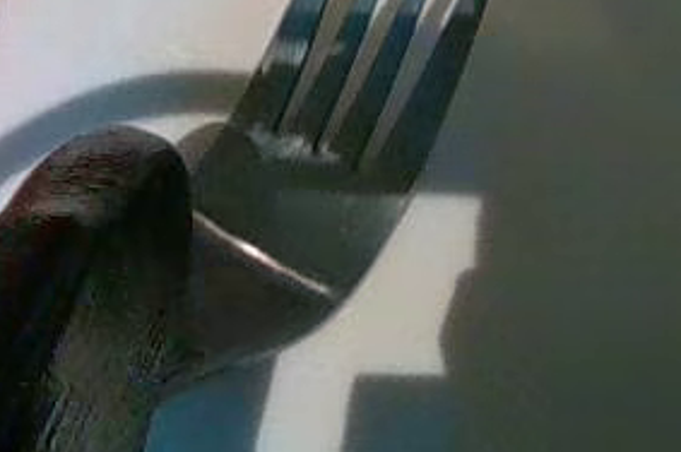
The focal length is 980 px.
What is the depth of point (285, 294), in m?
0.117
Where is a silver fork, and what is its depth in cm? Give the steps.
Pixel: (304, 186)
Endpoints: (250, 82), (412, 181)
Apparent span = √((412 − 250)² + (181 − 82)²) = 190 px
True span ≈ 2.6 cm
Depth = focal length × true span ÷ apparent span = 980 × 2.6 ÷ 190 = 13.4 cm
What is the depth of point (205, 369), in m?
0.114
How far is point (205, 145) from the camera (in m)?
0.126
